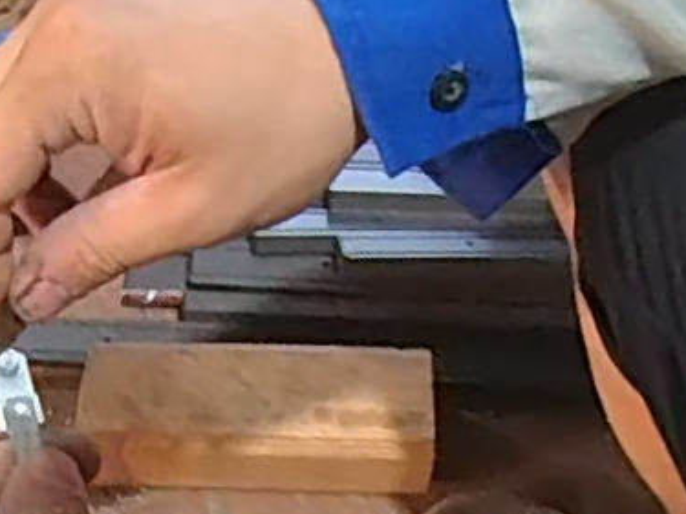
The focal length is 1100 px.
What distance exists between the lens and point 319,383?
73.9 cm

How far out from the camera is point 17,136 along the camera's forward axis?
290 mm

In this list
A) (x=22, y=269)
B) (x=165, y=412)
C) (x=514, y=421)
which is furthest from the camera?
(x=514, y=421)

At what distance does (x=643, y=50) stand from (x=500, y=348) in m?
0.506

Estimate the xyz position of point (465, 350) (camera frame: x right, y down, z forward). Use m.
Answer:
(0.091, 0.069, 0.827)

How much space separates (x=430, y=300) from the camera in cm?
82.5

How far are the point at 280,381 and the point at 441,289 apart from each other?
0.155m

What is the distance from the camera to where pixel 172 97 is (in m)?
0.291

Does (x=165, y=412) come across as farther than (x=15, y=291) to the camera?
Yes

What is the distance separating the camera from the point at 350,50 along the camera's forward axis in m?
0.307

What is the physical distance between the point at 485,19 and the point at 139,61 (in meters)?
0.099

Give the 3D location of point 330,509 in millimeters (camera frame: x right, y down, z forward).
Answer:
(-9, 176, 773)

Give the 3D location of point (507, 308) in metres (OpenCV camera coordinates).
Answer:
(0.121, 0.038, 0.824)

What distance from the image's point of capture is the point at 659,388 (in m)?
0.421

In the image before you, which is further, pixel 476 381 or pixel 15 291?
pixel 476 381

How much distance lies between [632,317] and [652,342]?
0.039 ft

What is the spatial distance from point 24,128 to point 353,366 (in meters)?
0.482

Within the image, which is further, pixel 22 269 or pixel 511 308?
pixel 511 308

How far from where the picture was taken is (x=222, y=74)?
29.3 centimetres

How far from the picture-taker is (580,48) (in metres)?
0.326

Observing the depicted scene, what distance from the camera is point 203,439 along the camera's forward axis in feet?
2.348

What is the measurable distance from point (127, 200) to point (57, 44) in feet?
0.162

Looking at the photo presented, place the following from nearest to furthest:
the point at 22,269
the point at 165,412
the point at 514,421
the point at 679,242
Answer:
the point at 22,269 → the point at 679,242 → the point at 165,412 → the point at 514,421
